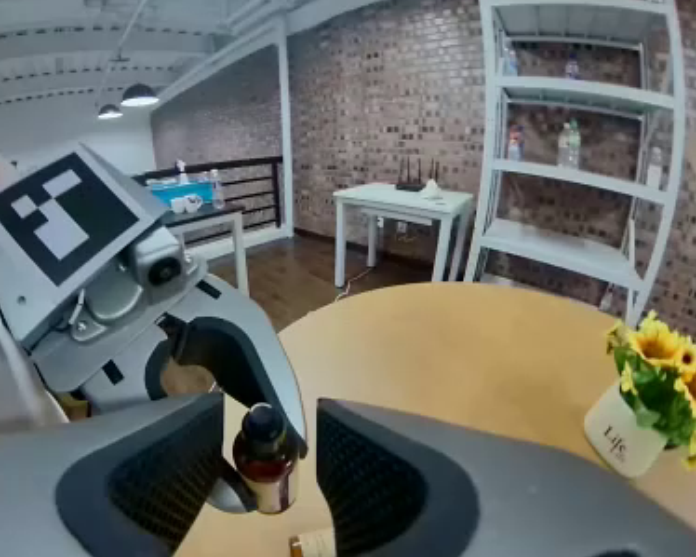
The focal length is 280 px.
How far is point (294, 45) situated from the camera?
251.4 cm

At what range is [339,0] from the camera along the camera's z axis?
79.66 inches

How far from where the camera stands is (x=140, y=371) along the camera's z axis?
4.05 inches

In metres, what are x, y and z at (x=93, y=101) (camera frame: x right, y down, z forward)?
(-4.787, -3.548, 3.359)

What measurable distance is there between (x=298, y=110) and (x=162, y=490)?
343.7 cm

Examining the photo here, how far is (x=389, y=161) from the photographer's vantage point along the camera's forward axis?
8.168 ft

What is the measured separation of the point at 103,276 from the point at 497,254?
2470mm

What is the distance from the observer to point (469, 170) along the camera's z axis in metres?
2.134

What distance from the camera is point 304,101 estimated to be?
108.29 inches

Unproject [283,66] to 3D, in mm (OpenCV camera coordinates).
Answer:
(-579, -2339, 2543)

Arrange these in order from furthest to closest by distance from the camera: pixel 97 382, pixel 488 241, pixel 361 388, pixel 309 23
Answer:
pixel 309 23, pixel 488 241, pixel 361 388, pixel 97 382

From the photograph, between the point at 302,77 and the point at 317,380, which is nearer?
the point at 317,380

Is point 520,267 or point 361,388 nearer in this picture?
point 361,388

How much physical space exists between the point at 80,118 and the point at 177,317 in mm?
6669

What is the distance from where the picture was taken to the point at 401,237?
2677mm

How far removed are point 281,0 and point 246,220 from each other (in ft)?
8.247

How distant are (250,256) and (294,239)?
27.04 inches

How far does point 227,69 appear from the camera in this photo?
3.247m

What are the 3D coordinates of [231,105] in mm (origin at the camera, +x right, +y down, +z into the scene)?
(-1614, -2613, 3463)

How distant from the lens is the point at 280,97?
115.13 inches

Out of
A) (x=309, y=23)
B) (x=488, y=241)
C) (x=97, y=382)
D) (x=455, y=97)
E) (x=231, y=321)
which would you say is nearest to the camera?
(x=97, y=382)

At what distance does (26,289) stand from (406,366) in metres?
0.488

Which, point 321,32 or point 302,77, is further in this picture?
point 302,77
